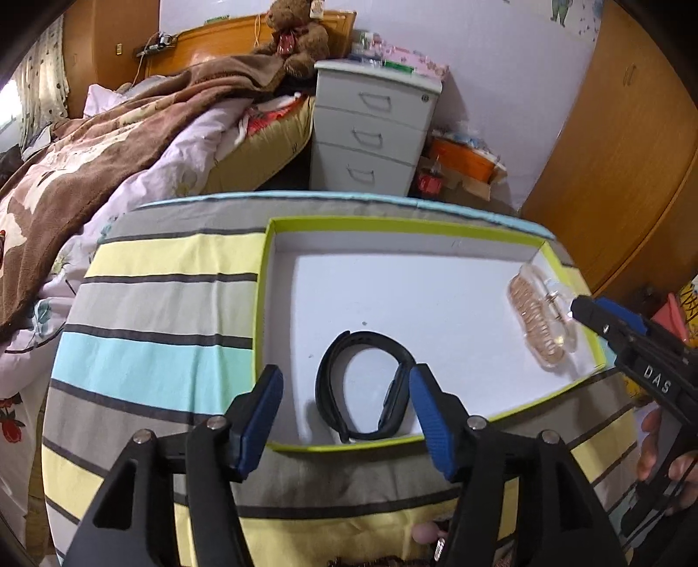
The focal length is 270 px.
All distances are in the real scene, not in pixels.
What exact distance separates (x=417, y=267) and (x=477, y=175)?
1.008 metres

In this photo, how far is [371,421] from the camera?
0.141 metres

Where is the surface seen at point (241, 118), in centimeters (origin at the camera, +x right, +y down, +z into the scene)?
(-29.0, -51.3, 58.7)

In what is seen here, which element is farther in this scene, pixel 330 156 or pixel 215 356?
pixel 330 156

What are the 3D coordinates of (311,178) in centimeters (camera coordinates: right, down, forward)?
(-12.9, -47.4, 96.0)

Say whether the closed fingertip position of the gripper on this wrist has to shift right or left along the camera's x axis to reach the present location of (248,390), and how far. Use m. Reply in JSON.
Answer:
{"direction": "left", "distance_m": 0.055}

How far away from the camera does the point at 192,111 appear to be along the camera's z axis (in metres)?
0.441

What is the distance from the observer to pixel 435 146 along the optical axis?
91.0 centimetres

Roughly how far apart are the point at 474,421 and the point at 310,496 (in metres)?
0.097

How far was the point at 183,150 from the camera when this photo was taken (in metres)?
0.393

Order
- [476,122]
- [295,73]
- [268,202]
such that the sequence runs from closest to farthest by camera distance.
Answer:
[268,202], [295,73], [476,122]

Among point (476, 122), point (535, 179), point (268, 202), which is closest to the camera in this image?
point (268, 202)

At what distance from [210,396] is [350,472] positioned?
90 millimetres

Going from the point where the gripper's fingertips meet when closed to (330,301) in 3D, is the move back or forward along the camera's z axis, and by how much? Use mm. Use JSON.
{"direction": "forward", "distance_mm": 53}

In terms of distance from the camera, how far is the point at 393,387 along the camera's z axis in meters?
0.139

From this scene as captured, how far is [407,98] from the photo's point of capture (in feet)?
2.044

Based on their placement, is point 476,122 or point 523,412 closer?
point 523,412

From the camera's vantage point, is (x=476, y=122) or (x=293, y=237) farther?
(x=476, y=122)

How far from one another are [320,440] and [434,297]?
5.17 inches

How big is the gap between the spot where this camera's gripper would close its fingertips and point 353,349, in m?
0.034

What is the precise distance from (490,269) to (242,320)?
21.9 centimetres

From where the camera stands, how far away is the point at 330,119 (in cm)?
74.8

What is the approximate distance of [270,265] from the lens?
17.5 centimetres

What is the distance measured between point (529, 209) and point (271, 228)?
1.358 metres

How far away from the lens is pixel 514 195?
1.127 meters

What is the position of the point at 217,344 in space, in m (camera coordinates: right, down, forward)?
(-0.080, 0.028, 0.154)

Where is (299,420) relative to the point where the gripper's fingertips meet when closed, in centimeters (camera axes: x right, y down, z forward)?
(-2.5, 3.2, 0.7)
